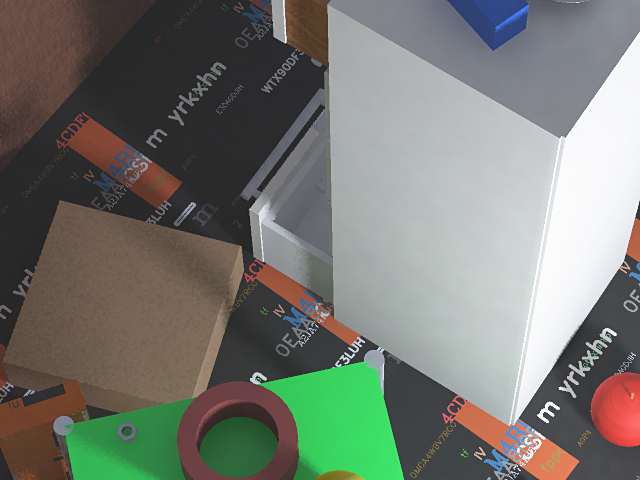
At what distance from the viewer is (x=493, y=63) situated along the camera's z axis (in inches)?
74.71

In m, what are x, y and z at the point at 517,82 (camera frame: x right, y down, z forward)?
(0.157, -0.125, 1.890)

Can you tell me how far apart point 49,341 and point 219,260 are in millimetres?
196

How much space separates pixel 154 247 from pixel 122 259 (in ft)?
0.117

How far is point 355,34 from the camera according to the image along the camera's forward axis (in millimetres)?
1936

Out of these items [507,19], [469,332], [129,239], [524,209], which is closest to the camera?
[507,19]

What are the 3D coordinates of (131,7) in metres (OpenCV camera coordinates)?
(-0.209, -0.258, 2.649)

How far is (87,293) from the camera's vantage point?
247.7 centimetres

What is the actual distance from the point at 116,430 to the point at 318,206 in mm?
445

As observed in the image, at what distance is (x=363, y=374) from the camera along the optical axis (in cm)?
225.7

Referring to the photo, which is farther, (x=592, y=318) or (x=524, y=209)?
(x=592, y=318)

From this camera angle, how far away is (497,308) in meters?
2.236

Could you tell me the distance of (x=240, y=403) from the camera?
220.8 cm

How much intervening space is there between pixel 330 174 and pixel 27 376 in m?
0.438

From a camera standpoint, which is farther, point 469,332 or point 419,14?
point 469,332

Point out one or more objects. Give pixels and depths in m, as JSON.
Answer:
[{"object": "box", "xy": [123, 310], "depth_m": 2.469}]

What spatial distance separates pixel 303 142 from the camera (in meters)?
2.474

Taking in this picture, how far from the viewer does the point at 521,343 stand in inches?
89.47
